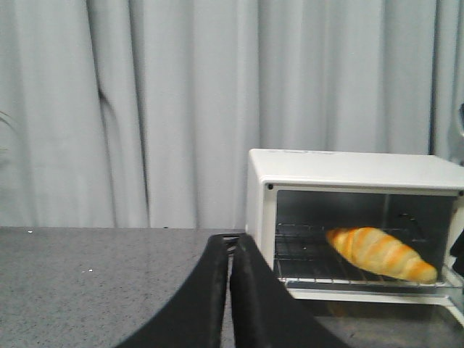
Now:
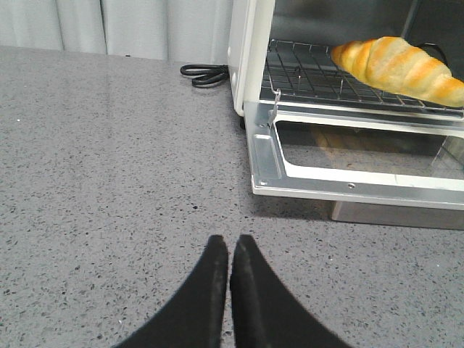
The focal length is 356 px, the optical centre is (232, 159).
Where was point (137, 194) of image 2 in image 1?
out of view
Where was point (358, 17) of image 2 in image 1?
[347, 193]
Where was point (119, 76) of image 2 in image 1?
[159, 251]
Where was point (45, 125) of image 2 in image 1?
[106, 310]
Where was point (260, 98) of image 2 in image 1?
hidden
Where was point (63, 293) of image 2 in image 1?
out of view
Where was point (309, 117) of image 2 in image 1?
[314, 292]
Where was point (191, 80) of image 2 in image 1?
hidden
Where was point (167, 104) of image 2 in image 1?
hidden
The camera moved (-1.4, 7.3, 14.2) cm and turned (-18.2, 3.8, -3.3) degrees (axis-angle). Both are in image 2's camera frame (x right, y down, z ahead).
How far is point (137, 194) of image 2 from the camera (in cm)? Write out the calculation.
Same point in image 1: out of view, so can't triangulate
Depth ≈ 31.8 cm
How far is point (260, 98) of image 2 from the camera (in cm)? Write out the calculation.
Same point in image 1: hidden, so can't triangulate
Depth ≈ 42.9 cm
